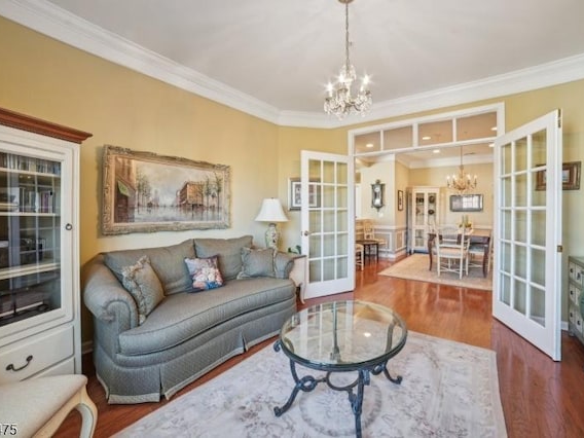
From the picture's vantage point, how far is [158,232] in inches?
117

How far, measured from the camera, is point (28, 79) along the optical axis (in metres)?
2.14

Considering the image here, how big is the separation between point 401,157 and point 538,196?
220 inches

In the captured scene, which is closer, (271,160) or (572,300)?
(572,300)

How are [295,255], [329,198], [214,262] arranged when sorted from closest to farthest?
[214,262], [295,255], [329,198]

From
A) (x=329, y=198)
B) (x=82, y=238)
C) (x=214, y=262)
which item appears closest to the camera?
(x=82, y=238)

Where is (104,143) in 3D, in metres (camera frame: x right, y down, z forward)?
(-1.67, -0.67, 2.55)

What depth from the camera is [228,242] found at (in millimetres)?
3292

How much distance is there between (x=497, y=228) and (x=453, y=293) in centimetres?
145

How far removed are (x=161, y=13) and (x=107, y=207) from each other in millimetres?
1657

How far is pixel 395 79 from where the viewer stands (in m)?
3.34

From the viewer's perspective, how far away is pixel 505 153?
3165 mm

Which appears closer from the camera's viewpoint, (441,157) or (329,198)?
(329,198)

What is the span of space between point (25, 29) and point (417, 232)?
8.98 m

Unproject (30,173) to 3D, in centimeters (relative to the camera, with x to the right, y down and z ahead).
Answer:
(-168, -29, 184)

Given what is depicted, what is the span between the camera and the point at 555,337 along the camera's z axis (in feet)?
7.77

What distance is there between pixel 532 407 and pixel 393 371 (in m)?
0.83

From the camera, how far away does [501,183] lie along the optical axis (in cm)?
319

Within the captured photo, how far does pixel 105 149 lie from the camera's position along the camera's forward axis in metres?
2.53

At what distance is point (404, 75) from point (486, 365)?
116 inches

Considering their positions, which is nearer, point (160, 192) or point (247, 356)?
point (247, 356)

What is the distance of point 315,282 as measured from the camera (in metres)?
4.15

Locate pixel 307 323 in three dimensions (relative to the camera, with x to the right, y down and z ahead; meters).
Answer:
(0.12, 0.80, 2.20)
